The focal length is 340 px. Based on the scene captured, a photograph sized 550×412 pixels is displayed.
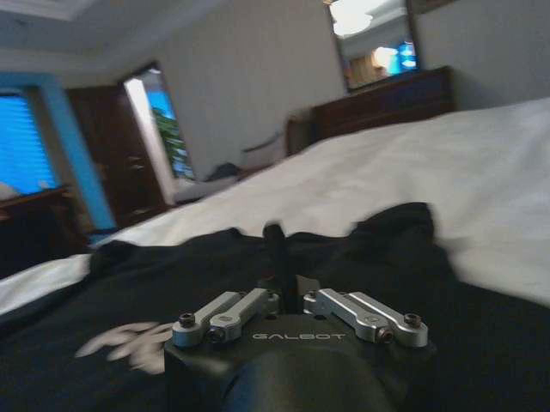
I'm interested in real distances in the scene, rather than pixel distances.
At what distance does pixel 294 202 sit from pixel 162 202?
15.836 ft

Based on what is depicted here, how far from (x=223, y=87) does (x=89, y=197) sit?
2.40 meters

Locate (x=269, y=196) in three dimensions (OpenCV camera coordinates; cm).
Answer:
(-0.4, -2.3, 63.6)

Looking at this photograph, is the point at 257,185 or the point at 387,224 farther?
the point at 257,185

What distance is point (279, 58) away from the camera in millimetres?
3526

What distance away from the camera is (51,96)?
14.020ft

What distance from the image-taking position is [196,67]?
13.259 ft

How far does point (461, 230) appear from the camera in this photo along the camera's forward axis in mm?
312

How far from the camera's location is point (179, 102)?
169.96 inches

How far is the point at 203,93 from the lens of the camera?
161.61 inches

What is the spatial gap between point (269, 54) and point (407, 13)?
1387mm

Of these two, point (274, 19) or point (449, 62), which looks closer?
point (449, 62)

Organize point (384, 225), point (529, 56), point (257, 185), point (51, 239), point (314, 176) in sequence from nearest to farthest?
point (384, 225) < point (314, 176) < point (257, 185) < point (529, 56) < point (51, 239)

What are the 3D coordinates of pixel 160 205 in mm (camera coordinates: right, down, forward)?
(-1667, -40, 5043)

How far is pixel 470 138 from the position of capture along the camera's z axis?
630 millimetres

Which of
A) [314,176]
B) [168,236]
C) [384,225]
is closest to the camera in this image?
[384,225]

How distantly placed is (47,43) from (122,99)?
1033 millimetres

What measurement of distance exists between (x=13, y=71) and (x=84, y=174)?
1.38 metres

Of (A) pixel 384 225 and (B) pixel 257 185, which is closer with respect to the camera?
(A) pixel 384 225

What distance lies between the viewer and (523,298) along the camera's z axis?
210 millimetres

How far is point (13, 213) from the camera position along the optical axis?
2.54 meters

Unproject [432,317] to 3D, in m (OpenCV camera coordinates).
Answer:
(0.100, 0.067, 0.207)

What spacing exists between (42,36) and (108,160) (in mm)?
1542
